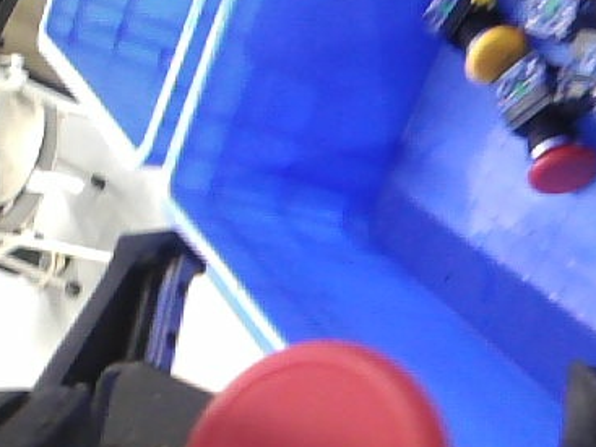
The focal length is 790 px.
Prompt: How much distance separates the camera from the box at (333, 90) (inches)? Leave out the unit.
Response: 20.5

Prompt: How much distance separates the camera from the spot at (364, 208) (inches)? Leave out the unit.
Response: 22.3

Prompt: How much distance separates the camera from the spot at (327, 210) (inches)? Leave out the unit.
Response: 21.9

